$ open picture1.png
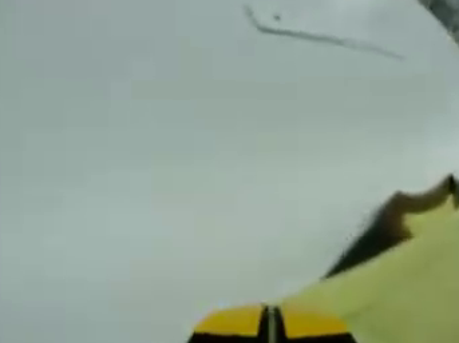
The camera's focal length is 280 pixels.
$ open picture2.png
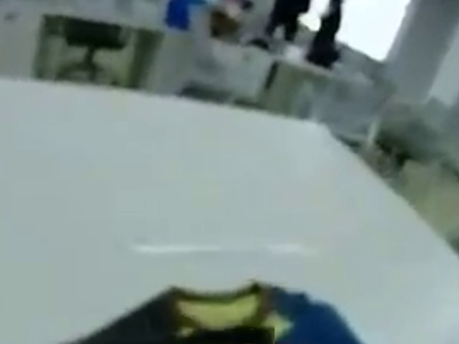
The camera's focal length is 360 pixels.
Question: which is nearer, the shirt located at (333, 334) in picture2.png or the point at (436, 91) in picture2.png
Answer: The shirt located at (333, 334) in picture2.png.

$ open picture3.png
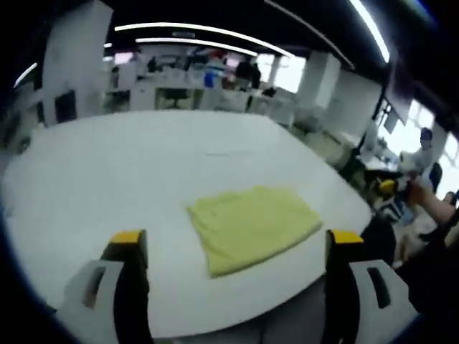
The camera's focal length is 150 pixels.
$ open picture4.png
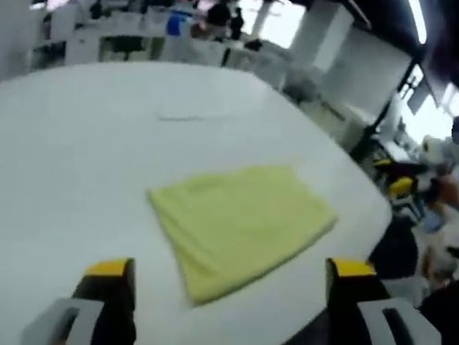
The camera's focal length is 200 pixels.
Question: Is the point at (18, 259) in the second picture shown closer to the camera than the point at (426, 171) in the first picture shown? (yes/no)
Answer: No.

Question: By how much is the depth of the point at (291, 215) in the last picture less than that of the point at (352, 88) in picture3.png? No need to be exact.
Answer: 2.83 metres.

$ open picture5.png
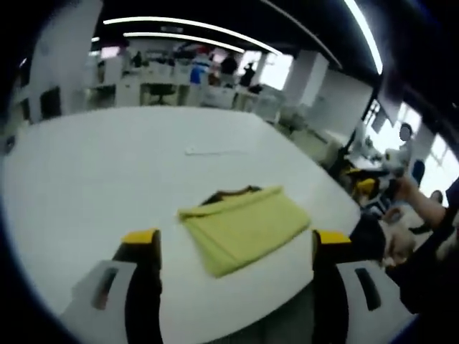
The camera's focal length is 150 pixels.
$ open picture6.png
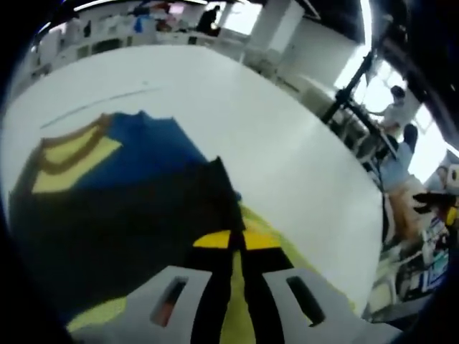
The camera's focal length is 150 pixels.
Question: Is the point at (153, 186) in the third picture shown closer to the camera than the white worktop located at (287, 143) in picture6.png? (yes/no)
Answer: No.

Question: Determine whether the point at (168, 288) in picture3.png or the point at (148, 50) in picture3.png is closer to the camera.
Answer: The point at (168, 288) in picture3.png.

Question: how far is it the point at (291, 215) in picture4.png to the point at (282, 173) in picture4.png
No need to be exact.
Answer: 0.13 metres.

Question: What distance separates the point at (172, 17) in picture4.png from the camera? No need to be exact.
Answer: 1.73 metres.

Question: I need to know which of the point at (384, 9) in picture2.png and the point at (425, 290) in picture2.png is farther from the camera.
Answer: The point at (384, 9) in picture2.png.

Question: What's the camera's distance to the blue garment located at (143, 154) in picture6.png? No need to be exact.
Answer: 0.15 metres.

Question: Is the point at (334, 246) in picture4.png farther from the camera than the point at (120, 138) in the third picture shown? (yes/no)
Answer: No.

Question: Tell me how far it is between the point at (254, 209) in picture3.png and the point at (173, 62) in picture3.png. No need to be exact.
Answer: 6.38 metres.

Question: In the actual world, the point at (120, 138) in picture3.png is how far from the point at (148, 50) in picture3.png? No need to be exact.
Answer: 5.99 metres.

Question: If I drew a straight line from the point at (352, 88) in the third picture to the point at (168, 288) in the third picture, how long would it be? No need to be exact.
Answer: 5.60 metres.

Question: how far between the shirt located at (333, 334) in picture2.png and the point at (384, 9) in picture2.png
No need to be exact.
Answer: 5.65 metres.

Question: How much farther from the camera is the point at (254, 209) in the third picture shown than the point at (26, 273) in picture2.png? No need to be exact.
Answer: 0.08 metres.

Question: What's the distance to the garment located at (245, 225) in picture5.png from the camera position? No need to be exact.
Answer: 0.38 metres.

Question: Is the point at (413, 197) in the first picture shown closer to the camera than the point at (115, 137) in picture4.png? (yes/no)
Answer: Yes.

